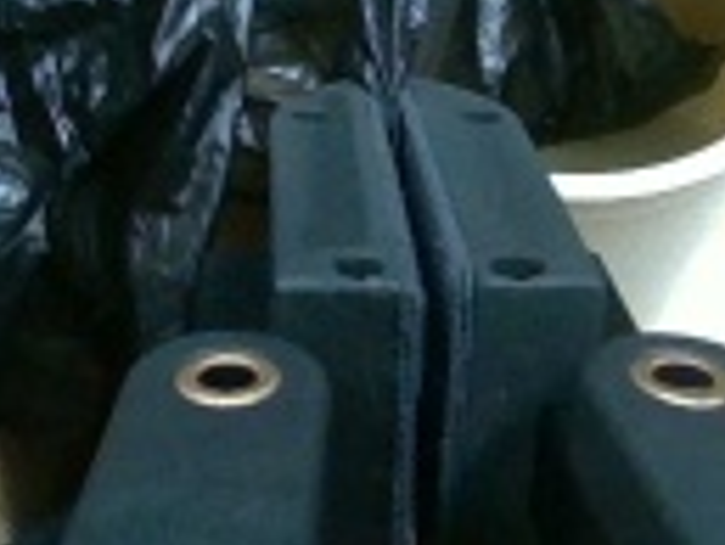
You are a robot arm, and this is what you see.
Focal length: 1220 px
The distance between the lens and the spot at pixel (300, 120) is 10.1 cm.
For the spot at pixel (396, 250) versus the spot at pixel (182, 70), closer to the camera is the spot at pixel (396, 250).
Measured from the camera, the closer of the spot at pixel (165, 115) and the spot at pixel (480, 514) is the spot at pixel (480, 514).
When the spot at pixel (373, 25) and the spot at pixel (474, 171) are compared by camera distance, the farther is the spot at pixel (373, 25).
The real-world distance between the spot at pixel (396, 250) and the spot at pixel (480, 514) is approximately 1.8 cm.
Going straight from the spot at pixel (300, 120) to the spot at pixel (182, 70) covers 1.8 cm.
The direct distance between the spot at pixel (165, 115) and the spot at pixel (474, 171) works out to 3.4 cm.
